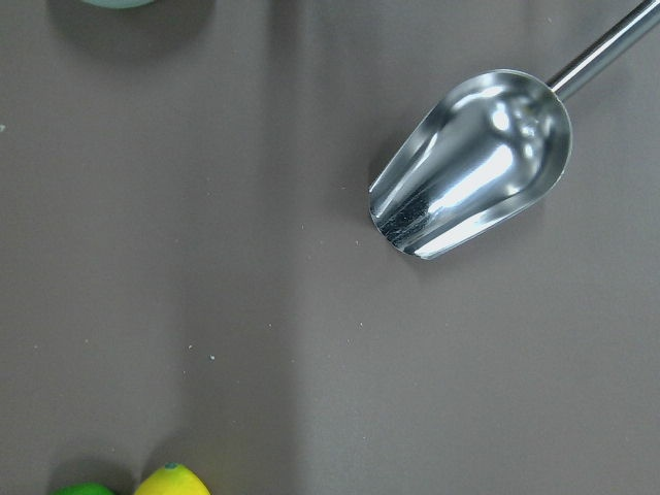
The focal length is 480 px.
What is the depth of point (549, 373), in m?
0.367
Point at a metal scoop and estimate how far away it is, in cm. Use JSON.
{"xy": [489, 150], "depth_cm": 34.8}
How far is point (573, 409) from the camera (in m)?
0.366
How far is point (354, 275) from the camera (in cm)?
37.1
